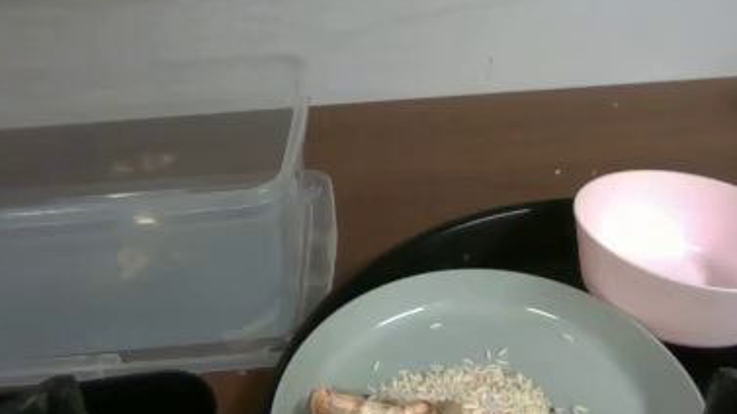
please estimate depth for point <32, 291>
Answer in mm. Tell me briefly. In this image, the depth of point <32, 291> is roughly 316 mm.
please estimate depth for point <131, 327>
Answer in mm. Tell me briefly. In this image, the depth of point <131, 327> is roughly 337 mm.
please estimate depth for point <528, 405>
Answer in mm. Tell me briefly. In this image, the depth of point <528, 405> is roughly 286 mm.
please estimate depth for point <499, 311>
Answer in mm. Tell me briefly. In this image, the depth of point <499, 311> is roughly 346 mm.
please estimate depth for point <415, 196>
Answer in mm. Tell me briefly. In this image, the depth of point <415, 196> is roughly 475 mm.
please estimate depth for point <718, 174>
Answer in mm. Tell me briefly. In this image, the depth of point <718, 174> is roughly 472 mm.
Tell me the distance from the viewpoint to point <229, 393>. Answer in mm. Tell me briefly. Point <229, 393> has a depth from the camera of 323 mm.
